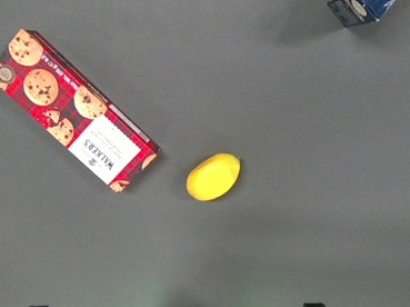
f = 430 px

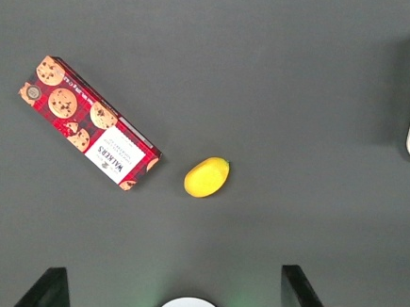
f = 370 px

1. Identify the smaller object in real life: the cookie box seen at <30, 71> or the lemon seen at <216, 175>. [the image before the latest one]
The lemon.
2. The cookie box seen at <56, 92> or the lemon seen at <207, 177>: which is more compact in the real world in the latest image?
The lemon.
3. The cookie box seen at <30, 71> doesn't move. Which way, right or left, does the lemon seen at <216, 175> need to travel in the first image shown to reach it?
Left.
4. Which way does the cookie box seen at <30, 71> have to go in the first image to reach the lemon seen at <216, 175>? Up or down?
Down.
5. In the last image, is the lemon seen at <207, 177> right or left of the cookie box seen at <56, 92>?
Right.
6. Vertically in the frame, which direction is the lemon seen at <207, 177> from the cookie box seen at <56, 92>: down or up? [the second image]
Down.
